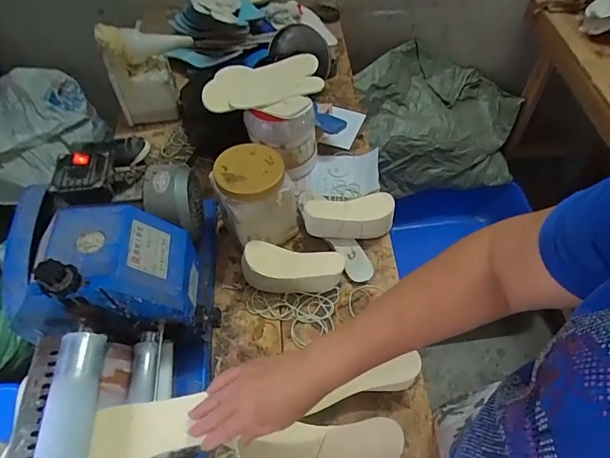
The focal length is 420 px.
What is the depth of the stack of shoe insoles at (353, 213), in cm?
81.5
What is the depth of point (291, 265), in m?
0.72
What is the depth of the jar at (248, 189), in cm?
77.4
